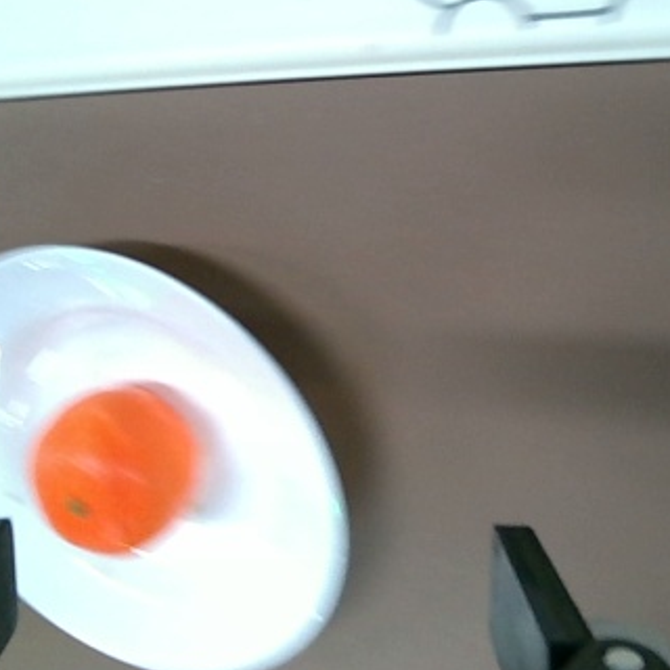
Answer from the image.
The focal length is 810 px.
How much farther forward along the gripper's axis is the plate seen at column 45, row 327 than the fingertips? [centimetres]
Roughly 21.7 centimetres.
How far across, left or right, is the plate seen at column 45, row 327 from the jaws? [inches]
4.4 inches to the left.
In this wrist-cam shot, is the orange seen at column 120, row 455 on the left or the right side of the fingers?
Left.
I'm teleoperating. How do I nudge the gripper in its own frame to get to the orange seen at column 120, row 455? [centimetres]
6.8 centimetres to the left / 4.6 centimetres down / 16.8 centimetres forward.
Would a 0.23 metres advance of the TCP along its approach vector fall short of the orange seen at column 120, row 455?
No.
